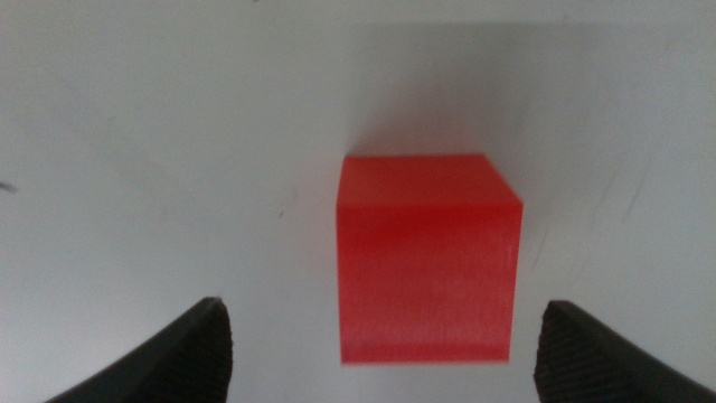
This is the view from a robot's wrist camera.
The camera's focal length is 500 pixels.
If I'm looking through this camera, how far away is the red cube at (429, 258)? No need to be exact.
The red cube at (429, 258) sits about 13 centimeters away.
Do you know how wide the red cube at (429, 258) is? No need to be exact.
5 centimeters or so.
